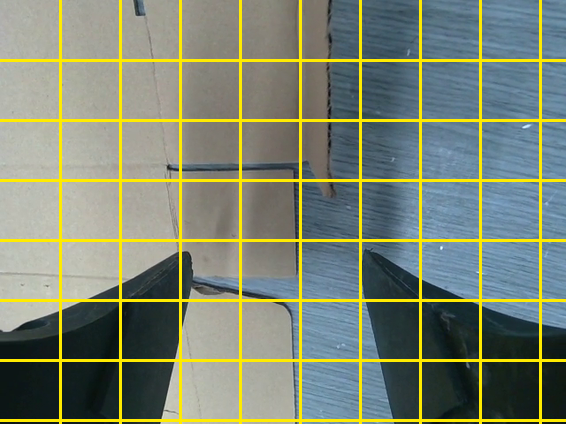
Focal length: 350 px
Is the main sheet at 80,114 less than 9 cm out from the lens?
no

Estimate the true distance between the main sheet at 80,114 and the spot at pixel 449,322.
16.6 cm

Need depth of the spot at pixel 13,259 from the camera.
19.3 cm

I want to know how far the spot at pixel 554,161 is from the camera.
13.4 cm

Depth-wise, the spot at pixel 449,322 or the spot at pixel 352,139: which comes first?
the spot at pixel 449,322

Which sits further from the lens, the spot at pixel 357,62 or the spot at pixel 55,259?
the spot at pixel 55,259

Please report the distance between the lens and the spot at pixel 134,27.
13.9 cm

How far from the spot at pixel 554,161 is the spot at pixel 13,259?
26.7 cm

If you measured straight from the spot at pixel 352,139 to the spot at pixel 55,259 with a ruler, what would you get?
16.9 cm

